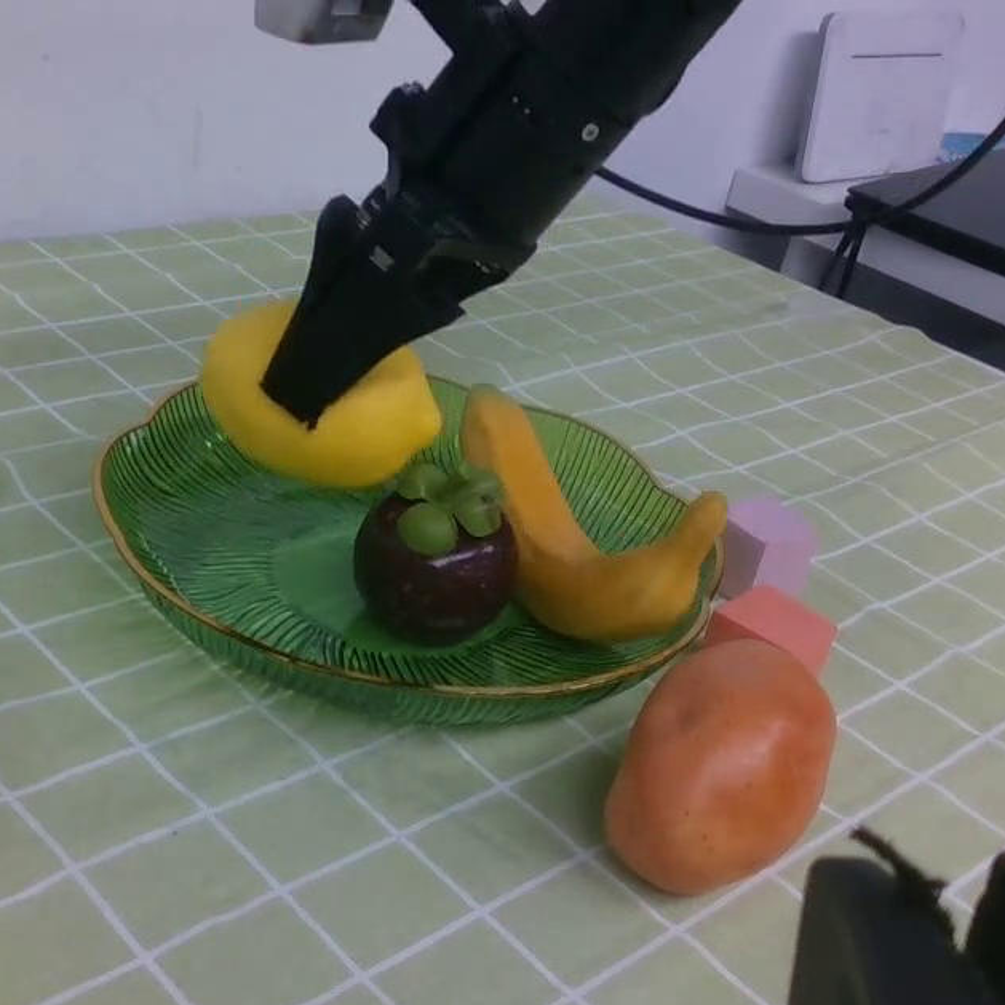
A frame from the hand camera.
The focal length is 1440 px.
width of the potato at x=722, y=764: 6.0 cm
